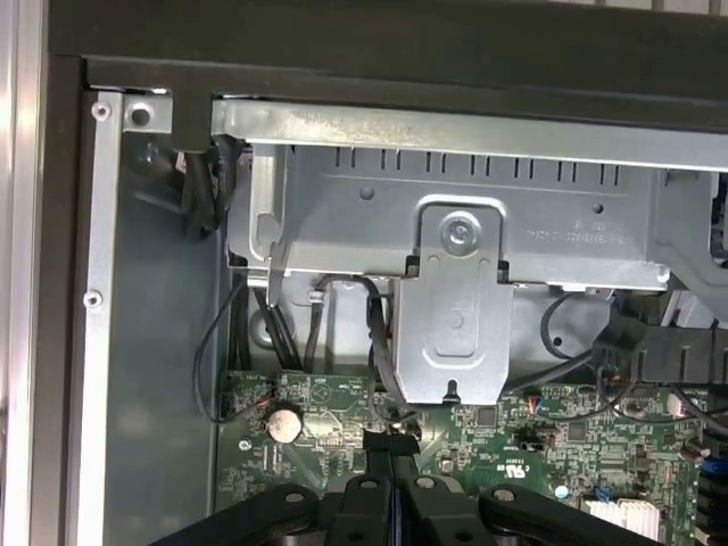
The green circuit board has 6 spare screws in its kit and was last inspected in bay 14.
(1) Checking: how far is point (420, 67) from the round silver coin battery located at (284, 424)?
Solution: 21.6cm
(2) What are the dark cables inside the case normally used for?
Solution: carrying power or data between parts
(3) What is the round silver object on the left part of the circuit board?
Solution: a coin cell battery
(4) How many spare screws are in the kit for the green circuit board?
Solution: 6 screws
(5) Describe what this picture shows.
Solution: A black gripper reaches into an open computer case with a green circuit board, grey metal brackets and several dark cables.
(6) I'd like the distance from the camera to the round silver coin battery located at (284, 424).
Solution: 27.0cm
